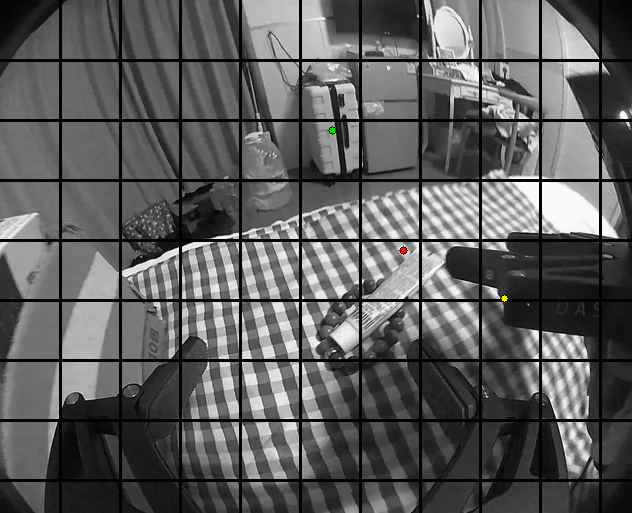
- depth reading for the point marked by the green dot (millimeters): 1203
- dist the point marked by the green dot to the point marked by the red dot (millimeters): 1236
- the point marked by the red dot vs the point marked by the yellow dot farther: point marked by the red dot
